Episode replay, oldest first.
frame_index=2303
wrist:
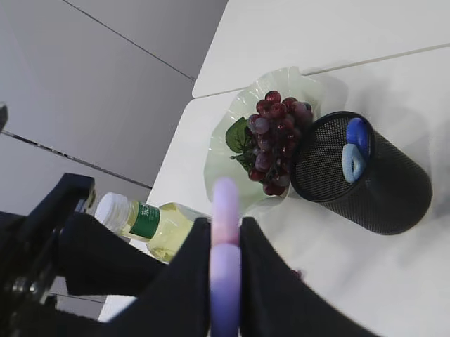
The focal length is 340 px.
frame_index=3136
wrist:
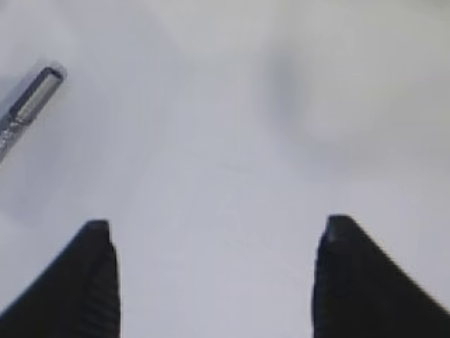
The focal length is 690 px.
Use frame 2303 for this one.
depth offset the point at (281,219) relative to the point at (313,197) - 16 cm
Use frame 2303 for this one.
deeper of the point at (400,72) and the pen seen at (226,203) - The point at (400,72)
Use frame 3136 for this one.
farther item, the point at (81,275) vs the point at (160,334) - The point at (160,334)
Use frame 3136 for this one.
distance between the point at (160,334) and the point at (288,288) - 7 cm
